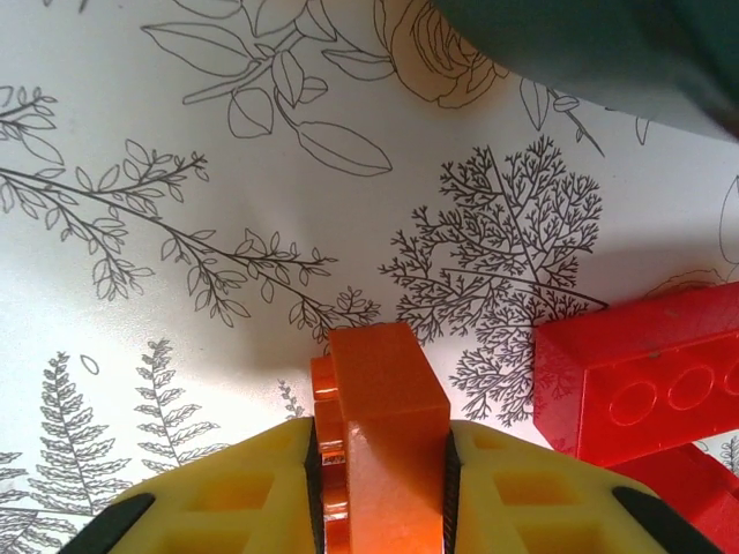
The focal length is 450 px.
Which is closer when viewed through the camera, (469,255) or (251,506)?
(251,506)

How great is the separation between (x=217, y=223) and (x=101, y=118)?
0.03m

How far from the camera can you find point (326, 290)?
0.10 metres

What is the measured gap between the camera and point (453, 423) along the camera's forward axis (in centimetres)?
8.7

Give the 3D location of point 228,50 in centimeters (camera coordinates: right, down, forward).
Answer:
(-2.6, -4.1, 8.0)

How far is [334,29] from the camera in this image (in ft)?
0.27

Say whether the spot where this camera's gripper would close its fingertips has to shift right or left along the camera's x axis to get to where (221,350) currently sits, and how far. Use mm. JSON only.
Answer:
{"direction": "left", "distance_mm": 36}

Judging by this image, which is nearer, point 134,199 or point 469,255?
point 134,199

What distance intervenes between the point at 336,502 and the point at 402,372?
2.7 cm

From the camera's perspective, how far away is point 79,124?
0.08m

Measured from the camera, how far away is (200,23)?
7.7 cm

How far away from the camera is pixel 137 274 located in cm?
9.0

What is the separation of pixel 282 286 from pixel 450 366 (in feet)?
0.16

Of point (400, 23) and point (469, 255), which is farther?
point (469, 255)

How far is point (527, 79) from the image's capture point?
93 millimetres

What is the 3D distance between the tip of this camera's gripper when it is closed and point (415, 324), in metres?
0.03

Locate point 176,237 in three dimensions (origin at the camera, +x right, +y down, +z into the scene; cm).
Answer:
(-3.9, -0.8, 8.9)

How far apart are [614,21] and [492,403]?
3.69 inches

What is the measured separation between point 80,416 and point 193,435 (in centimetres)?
2.4

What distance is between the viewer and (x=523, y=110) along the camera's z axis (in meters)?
0.10

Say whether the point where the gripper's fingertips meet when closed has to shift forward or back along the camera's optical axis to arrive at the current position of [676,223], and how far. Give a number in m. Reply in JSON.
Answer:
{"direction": "forward", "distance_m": 0.022}

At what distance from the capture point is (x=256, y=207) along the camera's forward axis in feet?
0.30

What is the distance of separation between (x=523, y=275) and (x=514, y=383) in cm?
3.2

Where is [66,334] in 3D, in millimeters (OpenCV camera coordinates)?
(-63, 12, 91)

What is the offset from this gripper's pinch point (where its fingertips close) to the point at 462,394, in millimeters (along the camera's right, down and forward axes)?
(22, -3, 26)
